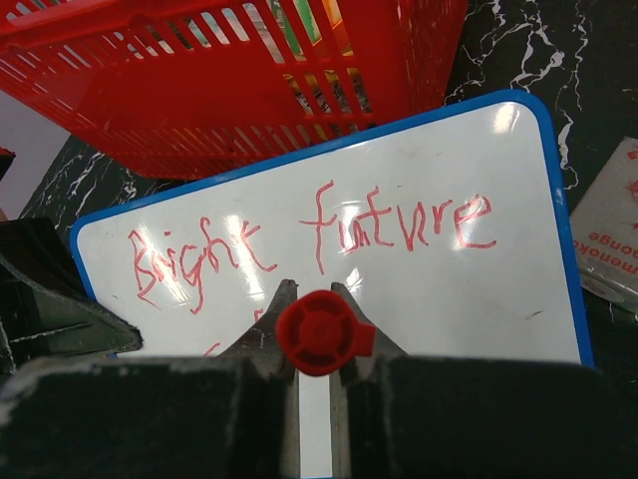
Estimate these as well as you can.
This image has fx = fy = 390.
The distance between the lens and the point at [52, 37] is ten inches.
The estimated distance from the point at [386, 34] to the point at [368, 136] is two inches.
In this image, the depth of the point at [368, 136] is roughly eight inches.
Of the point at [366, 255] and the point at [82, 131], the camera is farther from the point at [82, 131].
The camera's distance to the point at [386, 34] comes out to eight inches.
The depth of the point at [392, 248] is nine inches.
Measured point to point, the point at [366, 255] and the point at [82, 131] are fifteen inches apart.
